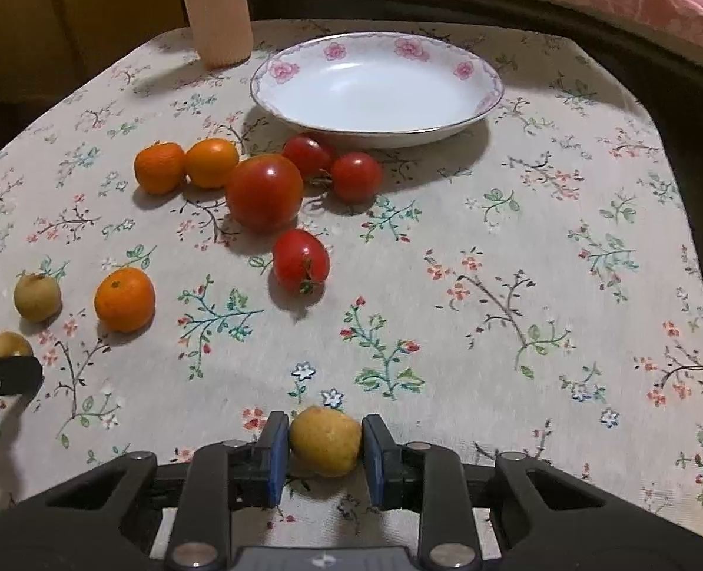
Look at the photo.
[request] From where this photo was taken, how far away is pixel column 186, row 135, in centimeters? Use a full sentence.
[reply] Pixel column 186, row 135 lies at roughly 31.0 cm from the camera.
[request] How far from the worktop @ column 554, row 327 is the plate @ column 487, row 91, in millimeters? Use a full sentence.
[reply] The real-world distance between the plate @ column 487, row 91 and the worktop @ column 554, row 327 is approximately 186 mm.
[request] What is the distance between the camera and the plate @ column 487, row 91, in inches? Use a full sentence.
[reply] The range from the camera to the plate @ column 487, row 91 is 11.4 in.
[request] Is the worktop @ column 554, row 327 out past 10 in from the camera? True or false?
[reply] false
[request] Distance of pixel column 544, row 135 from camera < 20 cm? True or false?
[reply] false
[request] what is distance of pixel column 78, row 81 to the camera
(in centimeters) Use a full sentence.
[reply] Along the camera's viewing axis, pixel column 78, row 81 is 65.6 cm out.
